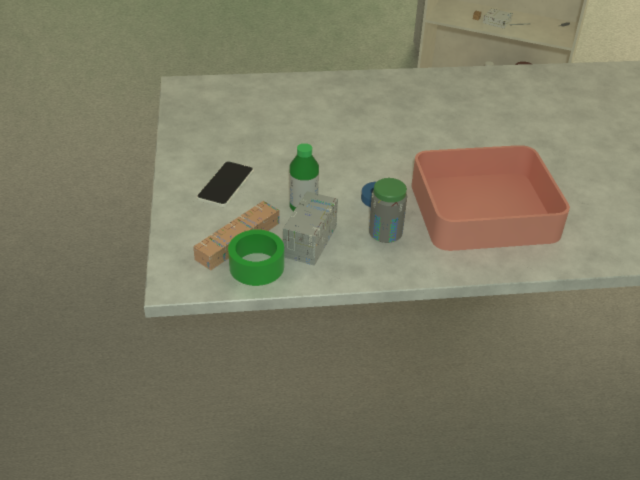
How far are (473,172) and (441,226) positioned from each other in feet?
0.853

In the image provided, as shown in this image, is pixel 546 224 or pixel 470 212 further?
pixel 470 212

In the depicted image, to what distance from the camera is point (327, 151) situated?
5.780 ft

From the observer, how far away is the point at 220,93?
194.0 centimetres

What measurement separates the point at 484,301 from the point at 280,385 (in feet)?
2.443

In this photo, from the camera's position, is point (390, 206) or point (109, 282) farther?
point (109, 282)

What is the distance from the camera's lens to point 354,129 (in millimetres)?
1833

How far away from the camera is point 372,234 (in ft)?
5.011

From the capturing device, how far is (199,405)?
2227 mm

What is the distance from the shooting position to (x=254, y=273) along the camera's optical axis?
1.410m

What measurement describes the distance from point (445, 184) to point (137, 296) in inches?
49.62

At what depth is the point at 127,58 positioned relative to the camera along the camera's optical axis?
3.749 meters

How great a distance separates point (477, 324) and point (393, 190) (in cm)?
114.5

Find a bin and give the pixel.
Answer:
[488,195]

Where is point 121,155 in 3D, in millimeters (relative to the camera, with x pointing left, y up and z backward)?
(792, 337, -3143)

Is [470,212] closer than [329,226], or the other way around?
[329,226]

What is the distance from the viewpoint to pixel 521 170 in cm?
170.3

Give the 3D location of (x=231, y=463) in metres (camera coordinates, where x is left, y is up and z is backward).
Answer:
(0.235, -0.592, -2.087)

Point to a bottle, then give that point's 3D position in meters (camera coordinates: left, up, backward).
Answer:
(302, 175), at (0.034, 0.125, -1.527)
